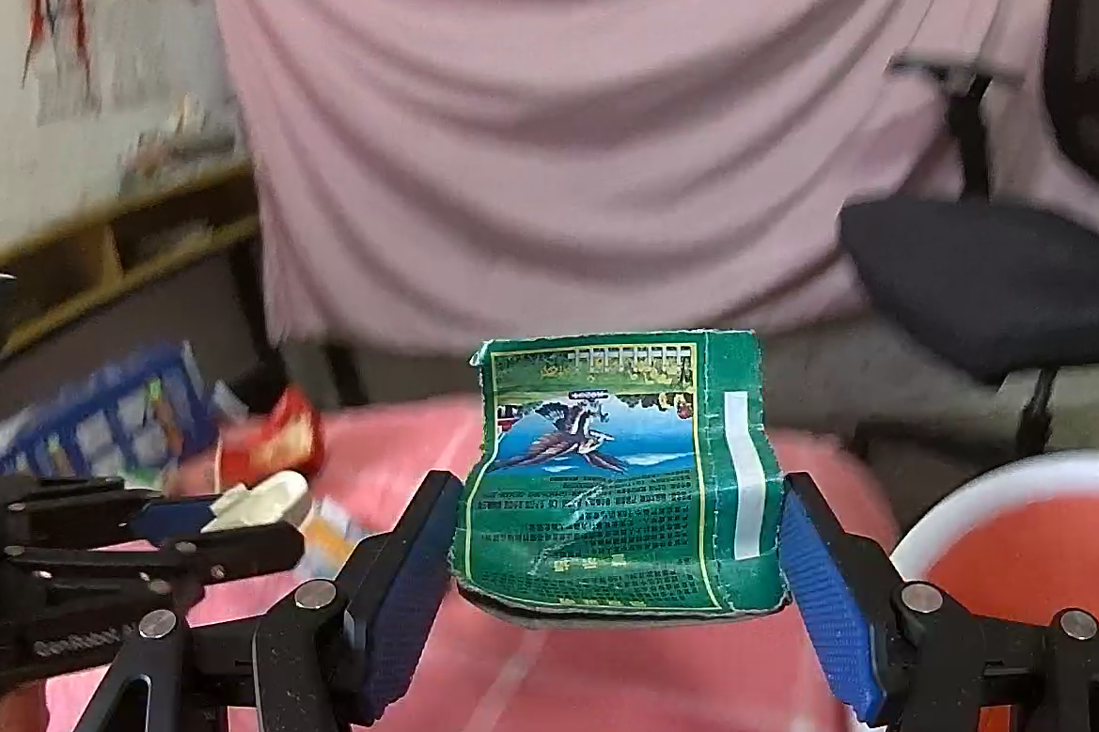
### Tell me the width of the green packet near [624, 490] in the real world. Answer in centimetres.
6.4 centimetres

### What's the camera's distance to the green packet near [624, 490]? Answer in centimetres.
11.3 centimetres

